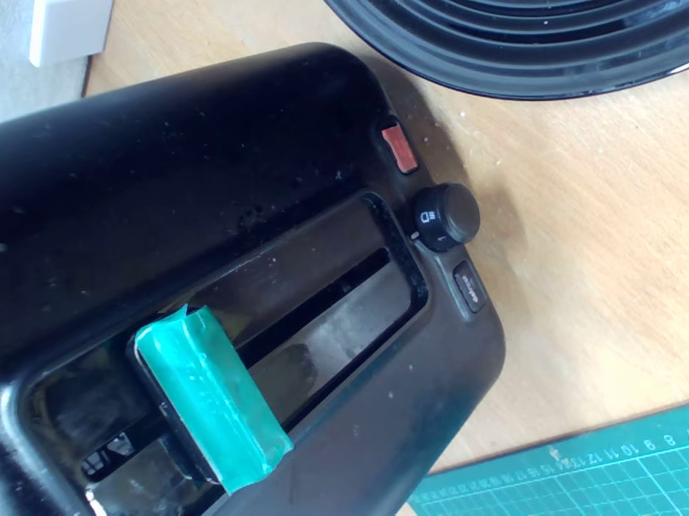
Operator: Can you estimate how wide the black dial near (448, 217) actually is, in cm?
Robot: 3.8
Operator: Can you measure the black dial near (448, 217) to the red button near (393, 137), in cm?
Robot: 5.8
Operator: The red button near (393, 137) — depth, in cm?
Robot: 30.3
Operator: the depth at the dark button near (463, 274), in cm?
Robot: 31.8
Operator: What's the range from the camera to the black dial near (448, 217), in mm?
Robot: 286
